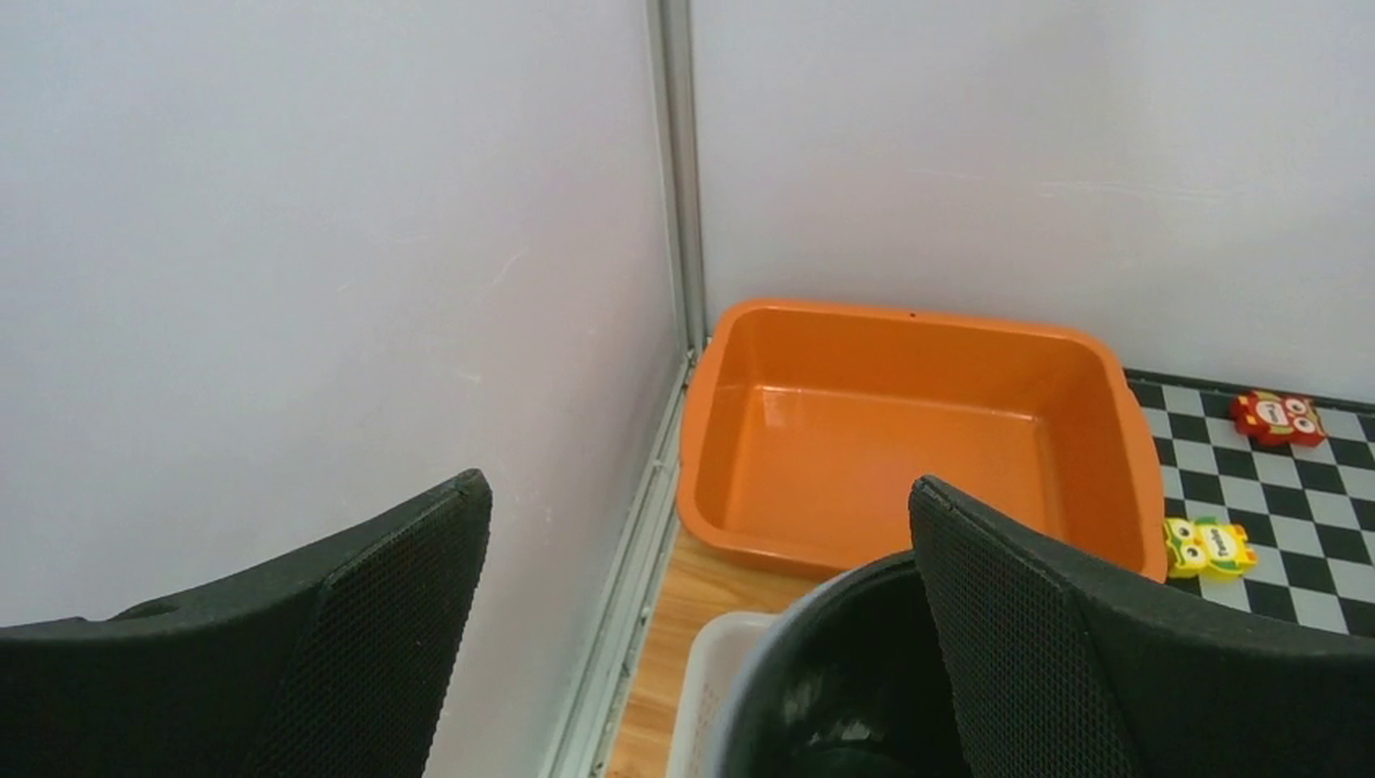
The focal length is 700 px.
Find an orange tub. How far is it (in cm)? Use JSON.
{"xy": [852, 397], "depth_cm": 75.8}
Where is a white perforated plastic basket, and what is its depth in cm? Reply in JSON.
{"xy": [723, 644], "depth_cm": 50.3}
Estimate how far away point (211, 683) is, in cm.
6.6
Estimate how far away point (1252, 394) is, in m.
0.694
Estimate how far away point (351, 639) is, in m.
0.091
